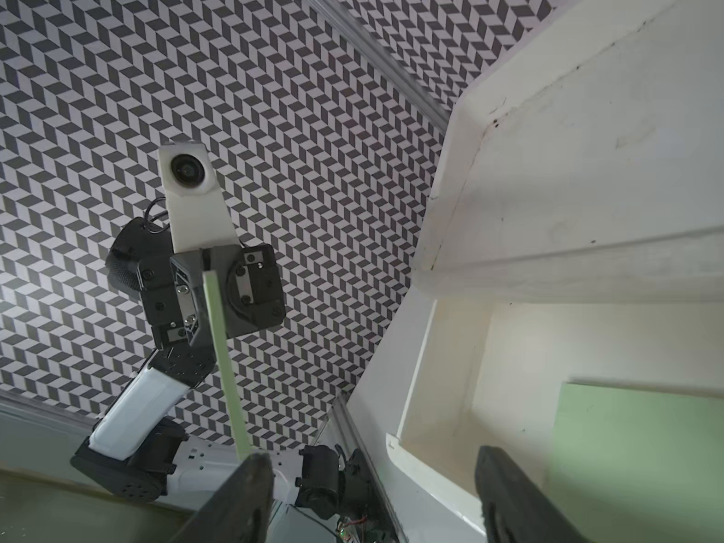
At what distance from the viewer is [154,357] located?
1.060 ft

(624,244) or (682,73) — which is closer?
(624,244)

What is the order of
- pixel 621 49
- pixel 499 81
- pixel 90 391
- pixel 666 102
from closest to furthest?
pixel 666 102 < pixel 621 49 < pixel 499 81 < pixel 90 391

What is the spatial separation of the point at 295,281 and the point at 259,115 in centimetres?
34.7

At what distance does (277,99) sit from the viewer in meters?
0.656

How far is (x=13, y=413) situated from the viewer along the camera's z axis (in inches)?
20.19

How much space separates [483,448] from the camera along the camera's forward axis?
89mm

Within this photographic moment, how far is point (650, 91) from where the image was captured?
17.1 centimetres

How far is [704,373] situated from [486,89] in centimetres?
23.0

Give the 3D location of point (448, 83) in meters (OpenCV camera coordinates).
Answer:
(0.183, -0.373, 0.684)

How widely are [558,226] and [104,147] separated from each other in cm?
70.9

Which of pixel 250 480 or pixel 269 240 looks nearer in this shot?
pixel 250 480

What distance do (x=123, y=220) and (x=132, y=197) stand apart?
0.042 meters

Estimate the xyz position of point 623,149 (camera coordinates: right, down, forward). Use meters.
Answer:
(0.131, -0.057, 0.166)

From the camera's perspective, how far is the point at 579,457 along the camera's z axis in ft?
0.567

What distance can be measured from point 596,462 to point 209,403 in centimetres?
73.0

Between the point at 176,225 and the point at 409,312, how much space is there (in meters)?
0.588

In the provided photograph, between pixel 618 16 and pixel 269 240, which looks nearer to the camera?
pixel 618 16

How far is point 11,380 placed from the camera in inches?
20.69

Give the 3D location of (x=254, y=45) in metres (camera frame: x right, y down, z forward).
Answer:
(-0.220, -0.426, 0.627)

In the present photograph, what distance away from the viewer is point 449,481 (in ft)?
0.624

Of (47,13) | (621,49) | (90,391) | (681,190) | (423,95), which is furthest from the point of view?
(423,95)

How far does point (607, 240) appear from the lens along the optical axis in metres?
0.148
